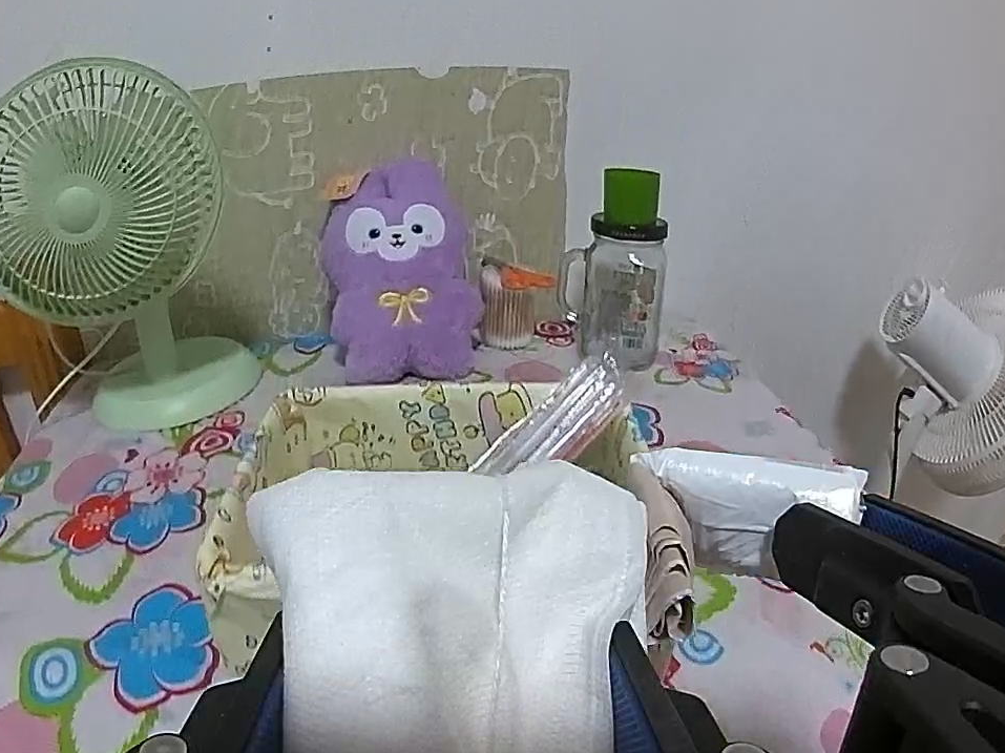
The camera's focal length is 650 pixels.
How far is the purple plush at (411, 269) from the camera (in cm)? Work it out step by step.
True span ≈ 12.3 cm
Endpoints: (329, 280), (463, 263)
Apparent span = √((463 − 329)² + (280 − 263)²) = 135 px
Depth = focal length × true span / apparent span = 650 × 12.3 / 135 = 59.2 cm
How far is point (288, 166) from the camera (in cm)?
59.4
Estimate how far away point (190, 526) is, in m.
0.411
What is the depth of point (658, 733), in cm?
8.1
